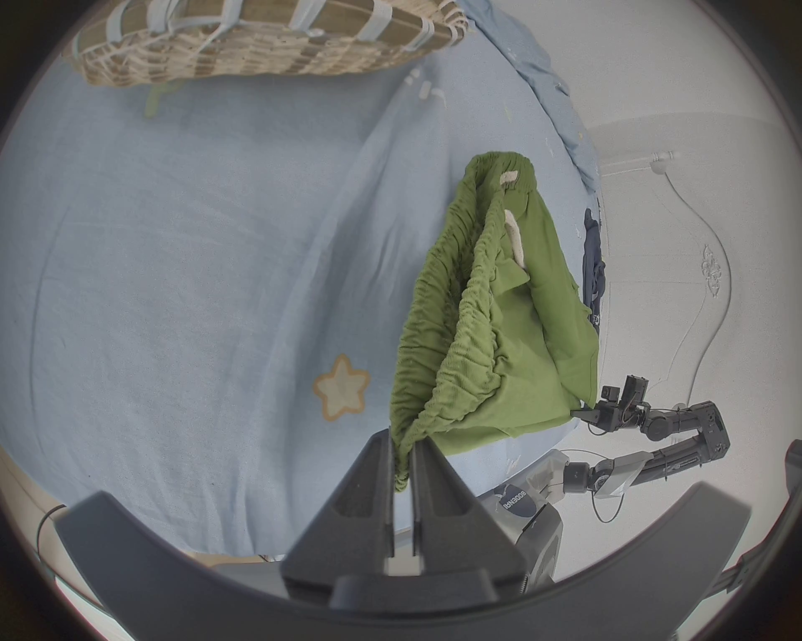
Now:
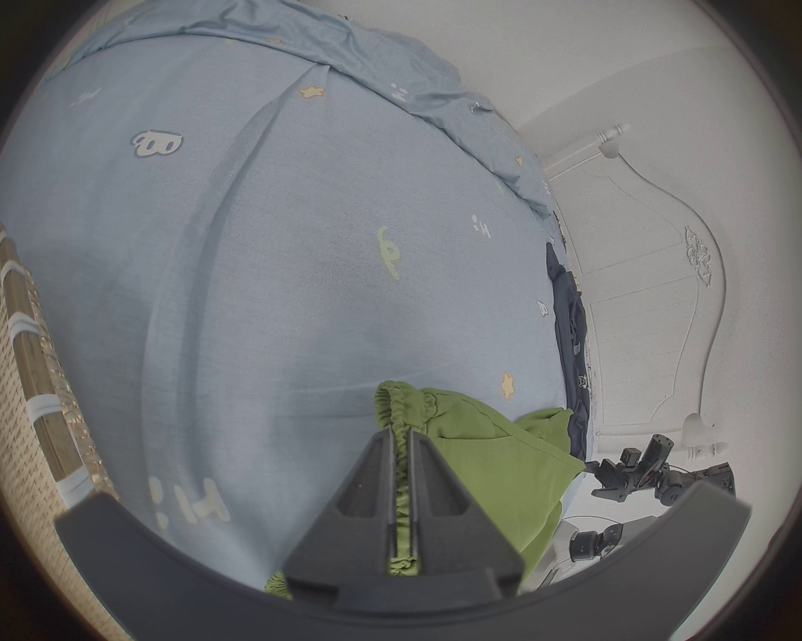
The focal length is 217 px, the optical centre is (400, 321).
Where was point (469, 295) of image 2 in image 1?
[540, 165]
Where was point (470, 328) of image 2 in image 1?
[539, 178]
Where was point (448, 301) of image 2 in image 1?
[531, 154]
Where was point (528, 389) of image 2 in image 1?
[565, 259]
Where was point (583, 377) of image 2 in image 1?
[596, 317]
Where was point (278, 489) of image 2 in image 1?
[461, 134]
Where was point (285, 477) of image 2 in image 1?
[465, 133]
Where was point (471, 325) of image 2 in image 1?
[540, 177]
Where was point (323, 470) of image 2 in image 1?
[480, 149]
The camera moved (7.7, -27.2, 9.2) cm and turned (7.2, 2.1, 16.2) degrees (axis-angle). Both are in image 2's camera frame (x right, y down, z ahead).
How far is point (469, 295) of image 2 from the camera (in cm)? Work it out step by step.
In image 1: (540, 165)
Lens distortion: too large to triangulate
Estimated depth ≈ 25.1 cm
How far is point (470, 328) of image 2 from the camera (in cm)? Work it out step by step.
In image 1: (539, 178)
Lens distortion: too large to triangulate
Estimated depth ≈ 23.9 cm
